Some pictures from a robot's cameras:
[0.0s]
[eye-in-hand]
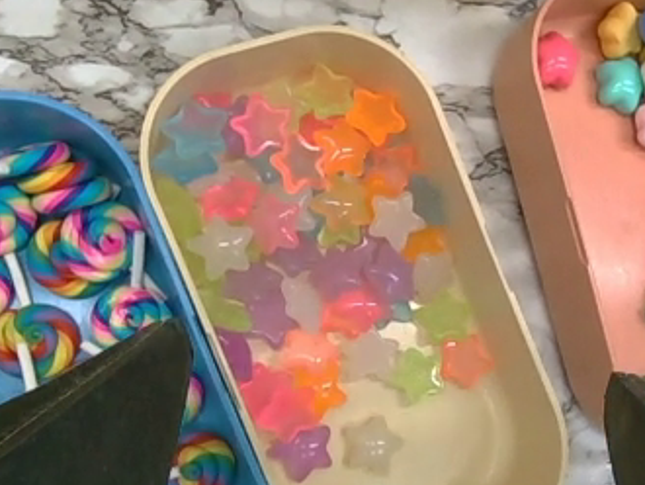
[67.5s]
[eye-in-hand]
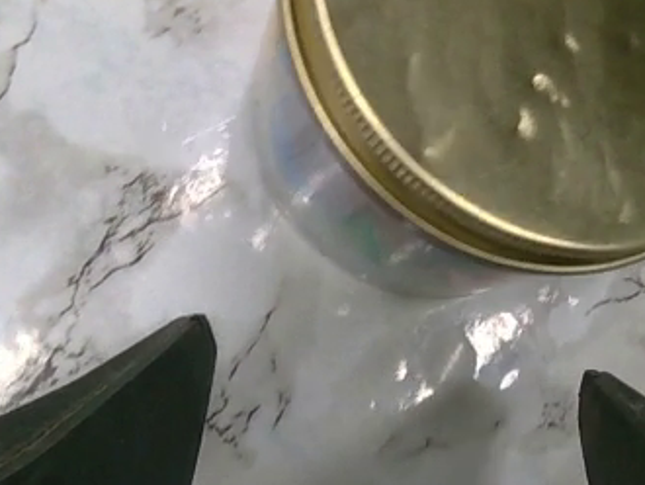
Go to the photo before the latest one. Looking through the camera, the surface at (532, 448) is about 272 mm away.
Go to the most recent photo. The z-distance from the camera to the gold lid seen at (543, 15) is 109 mm.
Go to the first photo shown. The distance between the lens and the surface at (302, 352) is 272 mm.
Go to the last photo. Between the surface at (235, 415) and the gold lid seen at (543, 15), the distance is 96 mm.
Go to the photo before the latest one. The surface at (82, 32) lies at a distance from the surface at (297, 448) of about 166 mm.
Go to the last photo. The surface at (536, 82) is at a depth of 107 mm.
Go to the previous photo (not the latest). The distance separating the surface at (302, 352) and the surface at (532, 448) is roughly 92 mm.
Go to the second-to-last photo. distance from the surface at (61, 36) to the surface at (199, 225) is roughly 85 mm
